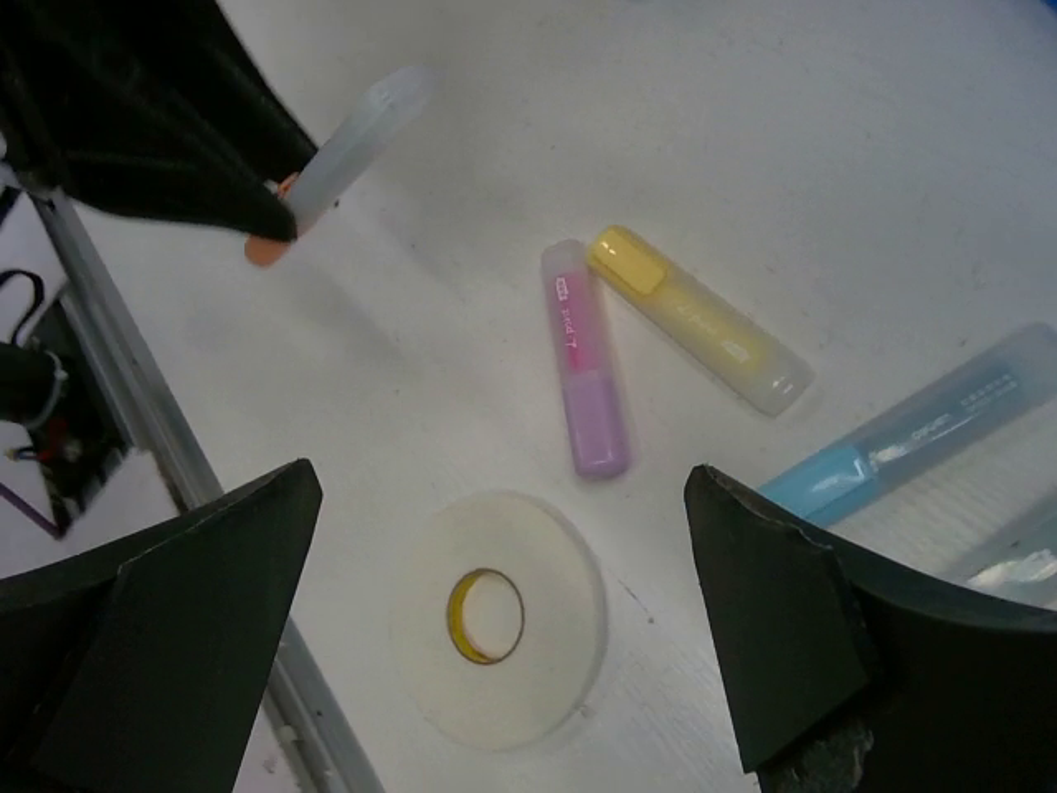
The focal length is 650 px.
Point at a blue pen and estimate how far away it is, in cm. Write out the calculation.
Location: (917, 436)
Edge pixels: (902, 402), (938, 461)
Span in the image = sqrt((938 - 902)^2 + (461 - 402)^2) = 69 px
True span: about 2.4 cm
Depth = focal length * true span / span in the image = 650 * 2.4 / 69 = 22.6 cm
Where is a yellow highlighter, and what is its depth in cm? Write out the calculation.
Location: (704, 322)
Edge pixels: (597, 236), (795, 398)
Span in the image = sqrt((795 - 597)^2 + (398 - 236)^2) = 256 px
True span: about 11.3 cm
Depth = focal length * true span / span in the image = 650 * 11.3 / 256 = 28.7 cm
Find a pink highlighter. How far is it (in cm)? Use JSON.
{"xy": [580, 382], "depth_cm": 28.7}
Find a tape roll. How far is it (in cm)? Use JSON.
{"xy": [496, 622], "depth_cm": 29.9}
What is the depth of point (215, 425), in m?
0.455
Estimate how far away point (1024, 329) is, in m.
0.218
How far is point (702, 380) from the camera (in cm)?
27.5
